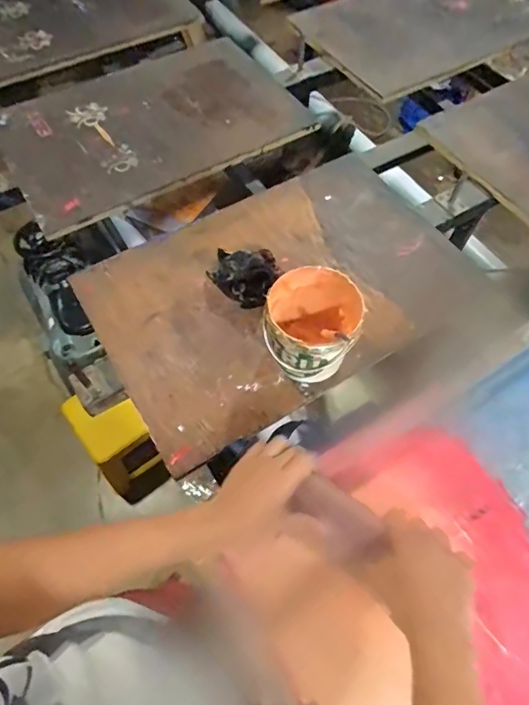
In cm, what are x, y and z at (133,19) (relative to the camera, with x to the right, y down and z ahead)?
(-34.6, -88.3, 122.2)

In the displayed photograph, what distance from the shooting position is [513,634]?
53.4 cm

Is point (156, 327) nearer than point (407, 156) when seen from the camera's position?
Yes

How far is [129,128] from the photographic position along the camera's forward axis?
3.455ft

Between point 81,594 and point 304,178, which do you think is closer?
point 81,594

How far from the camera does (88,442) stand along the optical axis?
130.6cm

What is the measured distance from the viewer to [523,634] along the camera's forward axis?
0.54m

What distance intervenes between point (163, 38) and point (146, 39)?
0.153ft

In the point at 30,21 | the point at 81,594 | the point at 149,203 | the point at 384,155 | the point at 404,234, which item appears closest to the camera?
the point at 81,594

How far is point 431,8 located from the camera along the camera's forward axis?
4.175 ft

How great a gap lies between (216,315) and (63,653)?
0.49 meters

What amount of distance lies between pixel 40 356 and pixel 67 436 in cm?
33.0

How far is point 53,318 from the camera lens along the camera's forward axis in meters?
1.62

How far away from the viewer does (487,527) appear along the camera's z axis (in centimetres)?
58.9

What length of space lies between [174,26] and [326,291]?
989 mm

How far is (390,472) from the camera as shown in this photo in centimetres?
61.7

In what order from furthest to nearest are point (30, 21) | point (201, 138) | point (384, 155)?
point (30, 21), point (384, 155), point (201, 138)

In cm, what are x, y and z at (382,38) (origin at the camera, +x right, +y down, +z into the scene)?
(31.4, -83.4, 122.4)

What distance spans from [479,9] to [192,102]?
0.88m

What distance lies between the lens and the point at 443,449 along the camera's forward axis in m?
0.63

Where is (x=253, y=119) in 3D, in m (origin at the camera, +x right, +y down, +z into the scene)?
(-0.023, -0.520, 1.031)

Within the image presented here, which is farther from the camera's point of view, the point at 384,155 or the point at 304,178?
the point at 384,155

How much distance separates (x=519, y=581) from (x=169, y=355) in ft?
1.81
